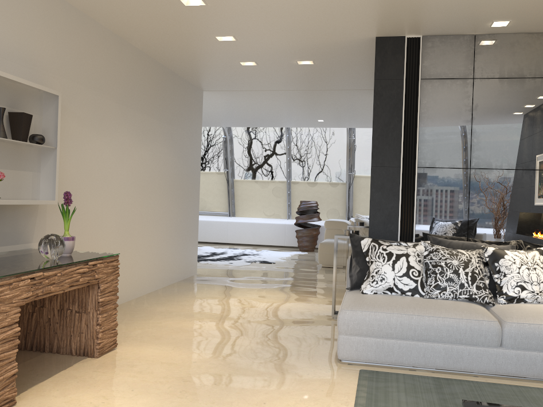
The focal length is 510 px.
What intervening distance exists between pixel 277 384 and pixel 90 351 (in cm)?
144

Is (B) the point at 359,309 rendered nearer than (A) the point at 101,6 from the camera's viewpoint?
Yes

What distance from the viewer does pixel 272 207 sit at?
13515 mm

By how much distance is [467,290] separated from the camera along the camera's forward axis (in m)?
4.09

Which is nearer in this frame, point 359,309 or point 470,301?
point 359,309

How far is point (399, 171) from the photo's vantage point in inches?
200

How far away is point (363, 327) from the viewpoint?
12.4 ft

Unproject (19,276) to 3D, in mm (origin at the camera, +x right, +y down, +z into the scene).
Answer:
(-1434, 412, 2901)

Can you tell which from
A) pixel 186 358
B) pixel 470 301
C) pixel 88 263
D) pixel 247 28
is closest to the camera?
pixel 88 263

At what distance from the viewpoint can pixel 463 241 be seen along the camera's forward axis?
16.3 feet

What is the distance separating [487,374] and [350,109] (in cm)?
624

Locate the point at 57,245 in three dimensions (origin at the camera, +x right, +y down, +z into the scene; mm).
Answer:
(-1450, 282, 3458)

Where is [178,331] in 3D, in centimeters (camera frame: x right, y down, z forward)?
(-84, 115, 461)

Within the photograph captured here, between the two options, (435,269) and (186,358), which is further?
(435,269)

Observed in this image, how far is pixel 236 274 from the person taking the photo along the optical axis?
821cm

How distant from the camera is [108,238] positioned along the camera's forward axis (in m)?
5.34

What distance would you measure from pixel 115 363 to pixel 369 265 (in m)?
2.20

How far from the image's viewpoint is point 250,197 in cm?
1356

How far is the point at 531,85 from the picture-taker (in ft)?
15.8

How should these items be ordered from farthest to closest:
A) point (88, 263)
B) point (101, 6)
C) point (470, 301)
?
point (101, 6) > point (470, 301) > point (88, 263)

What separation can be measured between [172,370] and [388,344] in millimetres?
1563

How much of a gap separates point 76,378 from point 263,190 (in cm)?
1025

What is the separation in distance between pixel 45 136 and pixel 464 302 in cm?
357
